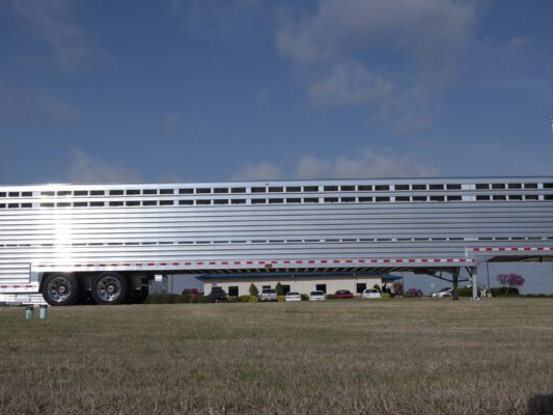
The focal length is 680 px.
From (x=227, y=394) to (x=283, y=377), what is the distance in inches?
47.8

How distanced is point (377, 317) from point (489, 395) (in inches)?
506

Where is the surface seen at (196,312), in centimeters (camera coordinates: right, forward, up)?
(-264, 2223, -348)

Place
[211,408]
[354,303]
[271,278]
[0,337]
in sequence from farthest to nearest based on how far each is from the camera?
[271,278] → [354,303] → [0,337] → [211,408]

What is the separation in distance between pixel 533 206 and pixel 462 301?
18.2 ft

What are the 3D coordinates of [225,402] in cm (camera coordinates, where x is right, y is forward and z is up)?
(-40, 533, -154)

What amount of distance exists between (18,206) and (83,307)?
6.55 metres

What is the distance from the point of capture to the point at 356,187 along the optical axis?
31280 mm

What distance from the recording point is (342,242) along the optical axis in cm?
3095

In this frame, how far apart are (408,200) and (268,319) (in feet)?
48.9

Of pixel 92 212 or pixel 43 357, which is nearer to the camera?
pixel 43 357

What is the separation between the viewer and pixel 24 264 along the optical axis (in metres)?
30.5

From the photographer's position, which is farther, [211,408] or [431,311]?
[431,311]

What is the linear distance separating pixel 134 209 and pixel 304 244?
802cm

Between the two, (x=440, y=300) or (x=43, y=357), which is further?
(x=440, y=300)

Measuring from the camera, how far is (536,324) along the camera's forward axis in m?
15.8

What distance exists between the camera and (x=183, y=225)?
31.1 metres

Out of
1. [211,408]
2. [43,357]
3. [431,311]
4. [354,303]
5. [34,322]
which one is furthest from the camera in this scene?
[354,303]

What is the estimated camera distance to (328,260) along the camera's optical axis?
3085cm

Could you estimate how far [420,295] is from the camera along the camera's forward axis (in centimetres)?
6365

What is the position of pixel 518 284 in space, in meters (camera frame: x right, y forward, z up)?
(28.56, 80.38, -9.14)

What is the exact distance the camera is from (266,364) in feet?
25.5

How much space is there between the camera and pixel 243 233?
31054 mm
